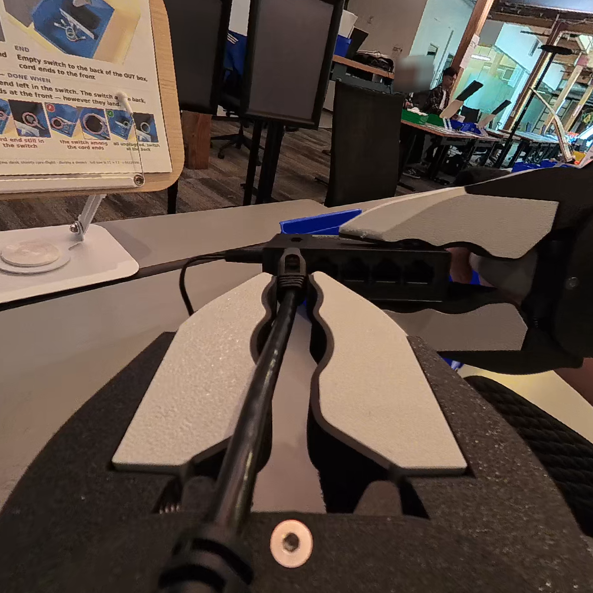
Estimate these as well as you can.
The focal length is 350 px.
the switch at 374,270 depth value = 6.2 inches
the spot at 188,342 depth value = 3.6 inches
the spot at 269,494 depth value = 11.3 inches
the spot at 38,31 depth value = 13.0 inches
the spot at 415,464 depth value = 2.5 inches
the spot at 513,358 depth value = 6.8 inches
